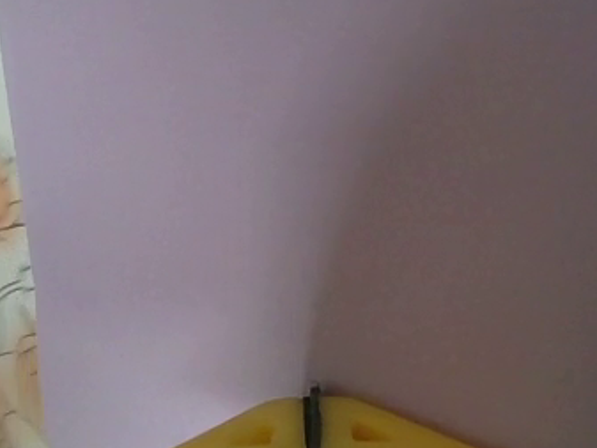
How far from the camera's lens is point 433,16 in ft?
0.23

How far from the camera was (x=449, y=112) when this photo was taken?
0.07m

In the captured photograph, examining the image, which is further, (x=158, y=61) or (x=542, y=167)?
(x=158, y=61)

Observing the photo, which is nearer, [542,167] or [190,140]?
[542,167]

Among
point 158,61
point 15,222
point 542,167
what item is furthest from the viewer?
point 15,222

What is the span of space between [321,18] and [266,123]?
0.59 inches

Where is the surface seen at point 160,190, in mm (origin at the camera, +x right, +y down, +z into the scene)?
(-19, -5, 97)

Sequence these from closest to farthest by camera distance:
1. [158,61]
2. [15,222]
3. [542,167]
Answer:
[542,167] < [158,61] < [15,222]

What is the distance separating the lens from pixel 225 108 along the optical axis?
8.7 cm

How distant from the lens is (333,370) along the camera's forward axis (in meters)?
0.09

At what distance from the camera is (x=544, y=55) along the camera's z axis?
6.6 cm

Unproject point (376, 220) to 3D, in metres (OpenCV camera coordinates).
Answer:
(0.009, -0.001, 0.081)

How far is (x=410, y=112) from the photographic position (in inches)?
2.94

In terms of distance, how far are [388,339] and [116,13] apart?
5.5 cm

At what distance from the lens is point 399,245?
0.08 m

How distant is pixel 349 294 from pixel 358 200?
1.3cm

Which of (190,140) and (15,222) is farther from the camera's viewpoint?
(15,222)

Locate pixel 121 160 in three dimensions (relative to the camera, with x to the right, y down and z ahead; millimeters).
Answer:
(-25, -9, 99)

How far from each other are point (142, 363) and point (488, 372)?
0.185 feet

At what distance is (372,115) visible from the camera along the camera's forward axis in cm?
7.7

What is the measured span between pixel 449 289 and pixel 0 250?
8.1 centimetres

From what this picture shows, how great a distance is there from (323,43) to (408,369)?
0.04 m

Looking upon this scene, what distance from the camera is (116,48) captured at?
9.3cm
